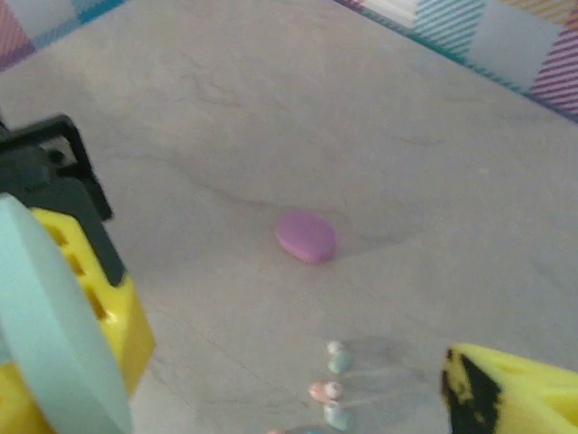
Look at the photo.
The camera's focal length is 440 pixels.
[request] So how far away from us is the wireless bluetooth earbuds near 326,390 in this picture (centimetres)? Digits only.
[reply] 36.5
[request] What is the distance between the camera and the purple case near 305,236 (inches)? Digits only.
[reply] 16.5
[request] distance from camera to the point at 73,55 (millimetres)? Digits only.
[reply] 622
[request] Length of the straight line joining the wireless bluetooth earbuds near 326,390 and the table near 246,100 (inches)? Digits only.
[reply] 14.0
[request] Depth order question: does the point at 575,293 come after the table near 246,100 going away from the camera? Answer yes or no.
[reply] No.
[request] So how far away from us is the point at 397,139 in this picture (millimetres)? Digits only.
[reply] 507
